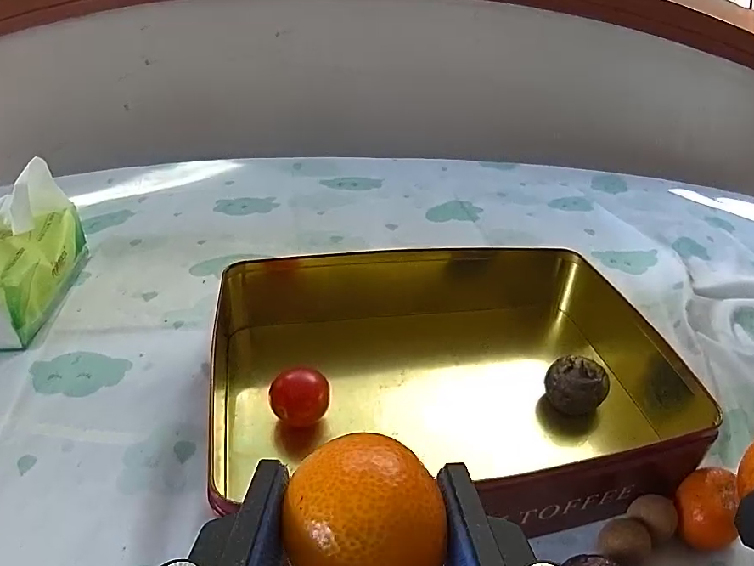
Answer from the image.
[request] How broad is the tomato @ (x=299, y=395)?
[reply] 2.9 centimeters
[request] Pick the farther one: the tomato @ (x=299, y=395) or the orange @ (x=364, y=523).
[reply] the tomato
